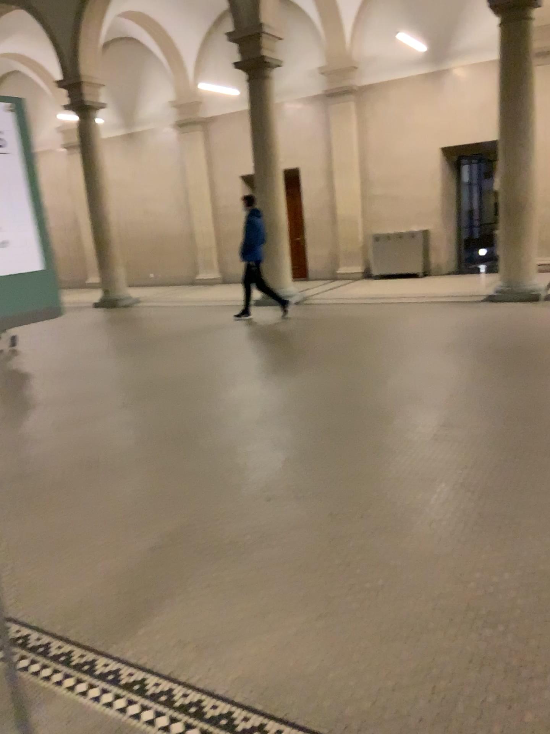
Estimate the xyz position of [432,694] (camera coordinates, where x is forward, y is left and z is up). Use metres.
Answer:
(2.00, -0.52, -1.09)

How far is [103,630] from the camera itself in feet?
8.07

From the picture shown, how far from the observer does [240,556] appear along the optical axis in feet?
9.55

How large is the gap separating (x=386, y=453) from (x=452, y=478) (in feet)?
1.81

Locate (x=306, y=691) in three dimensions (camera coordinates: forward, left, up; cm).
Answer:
(205, -11, -111)

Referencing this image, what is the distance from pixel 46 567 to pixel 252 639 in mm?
1206

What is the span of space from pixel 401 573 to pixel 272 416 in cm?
232

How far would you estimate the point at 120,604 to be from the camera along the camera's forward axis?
8.57ft

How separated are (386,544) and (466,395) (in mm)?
2311

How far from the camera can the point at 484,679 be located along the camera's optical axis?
205cm

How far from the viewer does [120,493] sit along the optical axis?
12.3 ft

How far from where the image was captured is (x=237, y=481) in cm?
375

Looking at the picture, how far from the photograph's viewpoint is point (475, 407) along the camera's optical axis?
15.2ft

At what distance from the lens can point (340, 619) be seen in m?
2.40

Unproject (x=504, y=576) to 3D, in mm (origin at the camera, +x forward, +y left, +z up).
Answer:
(2570, -966, -911)

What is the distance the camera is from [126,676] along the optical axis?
2201 mm

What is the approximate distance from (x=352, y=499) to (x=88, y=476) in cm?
178
